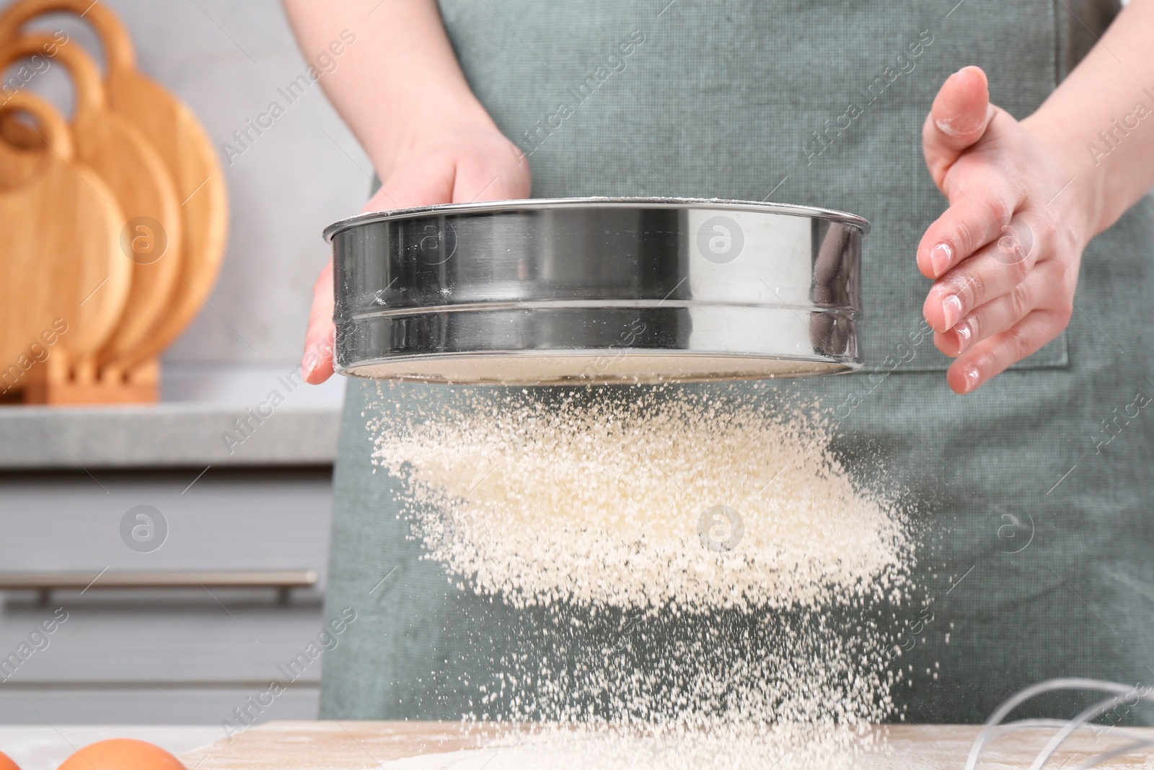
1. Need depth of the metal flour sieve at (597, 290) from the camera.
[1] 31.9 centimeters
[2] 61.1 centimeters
[2]
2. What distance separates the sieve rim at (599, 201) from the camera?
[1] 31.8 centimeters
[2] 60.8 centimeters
[2]
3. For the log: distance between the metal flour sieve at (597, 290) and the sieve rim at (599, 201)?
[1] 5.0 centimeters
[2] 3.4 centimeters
[2]
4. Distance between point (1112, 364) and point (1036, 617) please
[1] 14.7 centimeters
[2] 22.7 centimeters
[1]
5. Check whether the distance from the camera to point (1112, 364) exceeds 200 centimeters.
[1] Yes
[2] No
[2]
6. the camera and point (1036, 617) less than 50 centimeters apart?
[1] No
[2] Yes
[1]
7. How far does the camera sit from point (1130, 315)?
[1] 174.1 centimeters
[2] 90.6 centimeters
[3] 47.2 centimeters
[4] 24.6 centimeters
[2]
